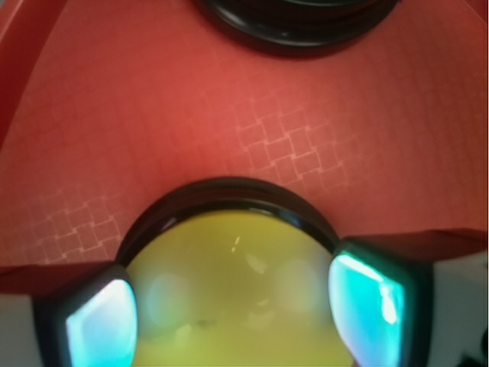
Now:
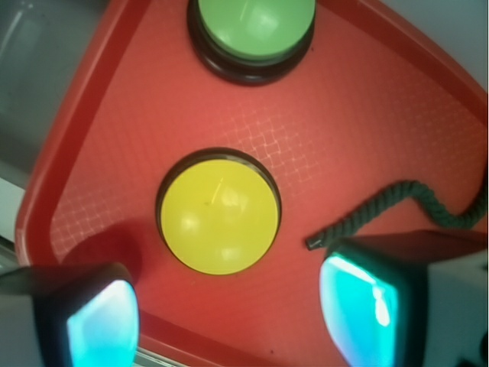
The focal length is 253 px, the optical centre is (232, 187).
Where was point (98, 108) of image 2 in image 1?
[18, 103]
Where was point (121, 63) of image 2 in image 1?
[59, 22]
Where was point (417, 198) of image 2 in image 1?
out of view
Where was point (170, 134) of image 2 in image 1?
[141, 149]
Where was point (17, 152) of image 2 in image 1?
out of view
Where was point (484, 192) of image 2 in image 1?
out of view
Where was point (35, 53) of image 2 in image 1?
out of view
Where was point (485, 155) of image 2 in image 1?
out of view
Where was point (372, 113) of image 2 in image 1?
out of view
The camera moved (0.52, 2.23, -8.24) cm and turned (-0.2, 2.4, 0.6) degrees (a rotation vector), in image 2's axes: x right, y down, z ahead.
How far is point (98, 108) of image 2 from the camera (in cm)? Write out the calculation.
Same point in image 1: (18, 103)
Lens distortion: too large to triangulate
Depth by eye ≈ 16.8 cm
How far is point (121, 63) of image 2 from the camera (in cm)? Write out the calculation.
Same point in image 1: (59, 22)
Lens distortion: too large to triangulate
Depth by eye ≈ 16.7 cm
